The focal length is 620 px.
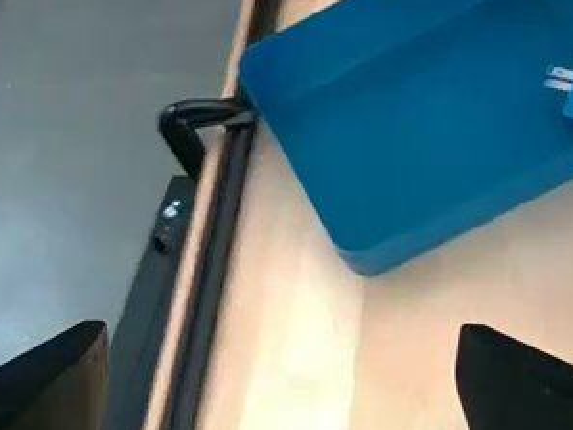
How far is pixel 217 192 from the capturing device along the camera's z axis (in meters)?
0.485

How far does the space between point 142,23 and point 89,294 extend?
83.2 cm

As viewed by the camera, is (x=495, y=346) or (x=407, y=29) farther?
(x=407, y=29)

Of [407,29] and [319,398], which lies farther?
[407,29]

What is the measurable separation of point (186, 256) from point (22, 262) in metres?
1.187

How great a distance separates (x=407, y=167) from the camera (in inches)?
18.47

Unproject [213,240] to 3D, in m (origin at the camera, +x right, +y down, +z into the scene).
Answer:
(-0.056, 0.020, 0.466)

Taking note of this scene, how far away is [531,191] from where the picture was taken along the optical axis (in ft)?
1.419

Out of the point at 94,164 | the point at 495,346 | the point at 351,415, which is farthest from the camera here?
the point at 94,164

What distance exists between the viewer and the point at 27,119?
1.707m

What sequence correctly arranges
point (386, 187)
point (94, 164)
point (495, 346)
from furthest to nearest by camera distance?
1. point (94, 164)
2. point (386, 187)
3. point (495, 346)

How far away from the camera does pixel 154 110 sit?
5.361 feet

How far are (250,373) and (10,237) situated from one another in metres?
1.303

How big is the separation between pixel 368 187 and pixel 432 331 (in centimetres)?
11.4

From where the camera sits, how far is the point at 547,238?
434 mm

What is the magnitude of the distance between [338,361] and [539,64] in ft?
0.880

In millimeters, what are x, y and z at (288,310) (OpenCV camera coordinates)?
(0, 68, 442)

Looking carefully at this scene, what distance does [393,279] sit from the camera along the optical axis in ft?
1.441

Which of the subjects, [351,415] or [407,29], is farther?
[407,29]

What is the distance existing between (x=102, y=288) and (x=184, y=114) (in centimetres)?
102.4

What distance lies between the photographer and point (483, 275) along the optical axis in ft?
1.413

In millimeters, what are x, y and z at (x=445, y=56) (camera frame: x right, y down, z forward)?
(123, -123, 506)

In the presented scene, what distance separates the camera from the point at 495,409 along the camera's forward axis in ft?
0.312
